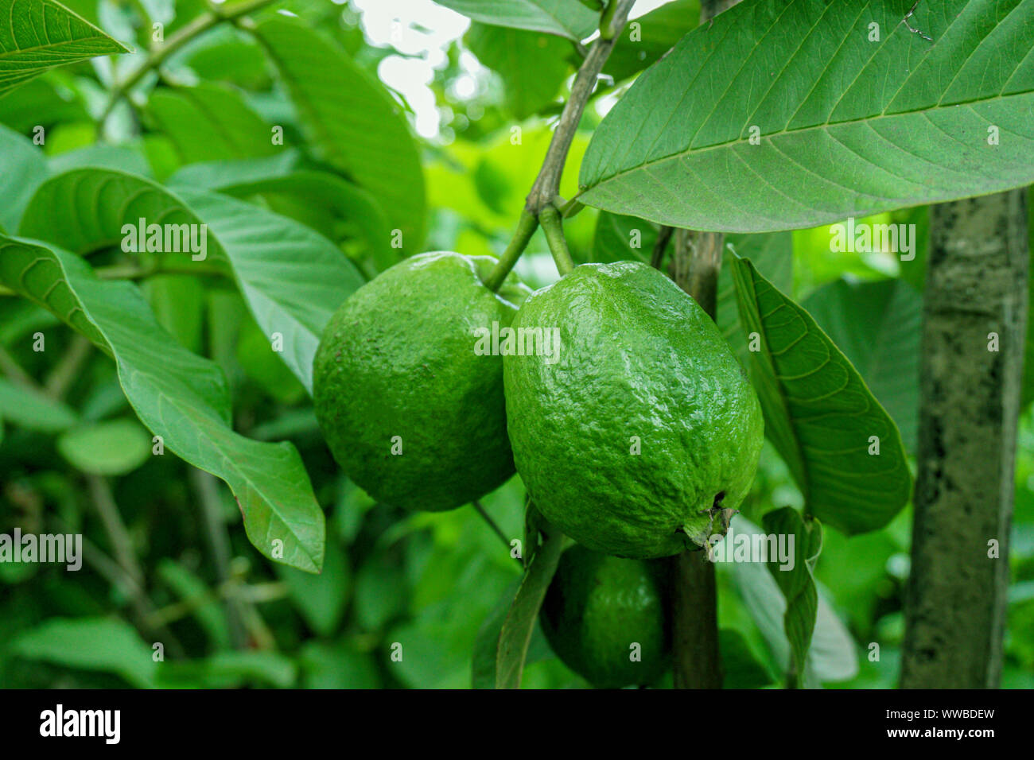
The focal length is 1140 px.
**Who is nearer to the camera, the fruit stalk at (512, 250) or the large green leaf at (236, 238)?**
the fruit stalk

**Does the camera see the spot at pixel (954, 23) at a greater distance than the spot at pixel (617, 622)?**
no

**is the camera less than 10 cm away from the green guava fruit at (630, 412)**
no

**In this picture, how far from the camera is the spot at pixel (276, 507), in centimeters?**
32.5 cm

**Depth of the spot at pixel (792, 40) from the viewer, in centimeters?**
31.4 cm

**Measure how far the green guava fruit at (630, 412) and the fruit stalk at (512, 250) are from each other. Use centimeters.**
6.8 cm

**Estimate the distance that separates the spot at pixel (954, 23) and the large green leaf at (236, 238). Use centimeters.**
25.3 cm

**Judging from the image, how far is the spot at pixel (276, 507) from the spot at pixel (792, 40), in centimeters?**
19.4 cm

